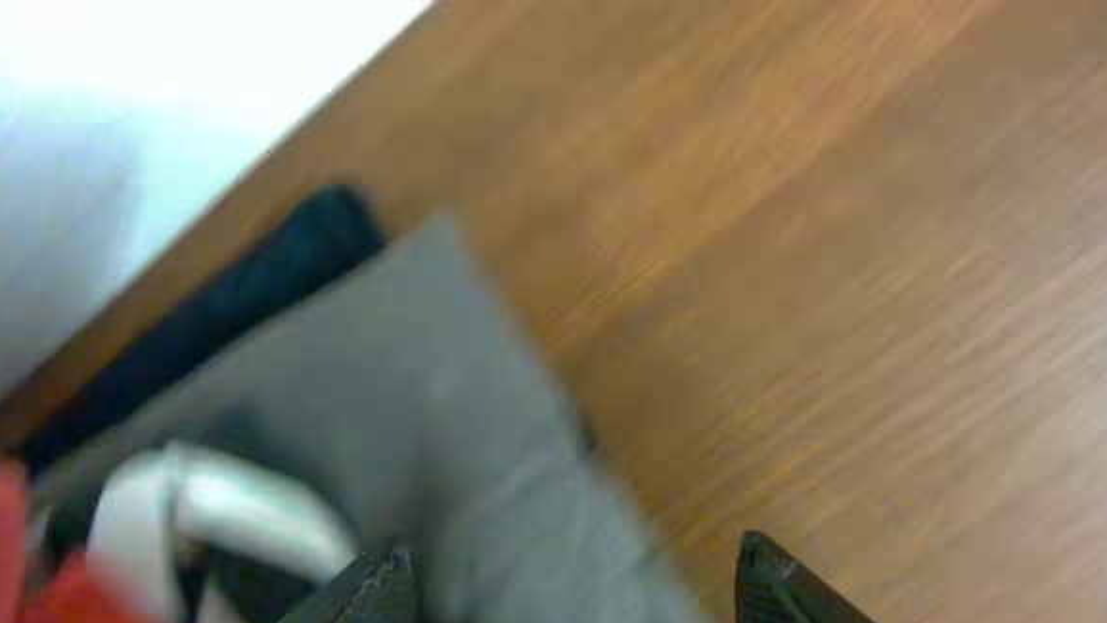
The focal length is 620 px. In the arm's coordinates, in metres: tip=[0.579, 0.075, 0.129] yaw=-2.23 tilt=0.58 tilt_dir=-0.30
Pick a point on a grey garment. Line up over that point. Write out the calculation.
Grey garment: pixel (391, 386)
Spot straight below the gripper: (657, 471)
Gap right in the image: about -0.063 m
Gap up in the image: about 0.028 m
Image right, in the arm's axes = (cos(yaw), sin(yaw)) = (cos(-2.23), sin(-2.23)) = (-0.612, -0.790)
Image up, in the arm's axes = (-sin(yaw), cos(yaw)) = (0.790, -0.612)
Move = gap right * image right + gap up * image up = -0.063 * (-0.612, -0.790) + 0.028 * (0.790, -0.612) = (0.061, 0.033) m
New position = tip + move = (0.579, 0.075) + (0.061, 0.033) = (0.640, 0.108) m
Length of the move = sqrt(0.061^2 + 0.033^2) = 0.069 m
Lined up already (within 0.02 m)? 0.069 >= 0.02, so no
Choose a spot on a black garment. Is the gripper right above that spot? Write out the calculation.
Black garment: pixel (328, 238)
Spot straight below the gripper: (657, 471)
Gap right in the image: about -0.120 m
Gap up in the image: about 0.084 m
Image right, in the arm's axes = (cos(yaw), sin(yaw)) = (cos(-2.23), sin(-2.23)) = (-0.612, -0.790)
Image up, in the arm's axes = (-sin(yaw), cos(yaw)) = (0.790, -0.612)
Move = gap right * image right + gap up * image up = -0.120 * (-0.612, -0.790) + 0.084 * (0.790, -0.612) = (0.140, 0.043) m
New position = tip + move = (0.579, 0.075) + (0.140, 0.043) = (0.719, 0.118) m
Length of the move = sqrt(0.140^2 + 0.043^2) = 0.146 m
Lined up (within 0.02 m)? 0.146 >= 0.02, so no
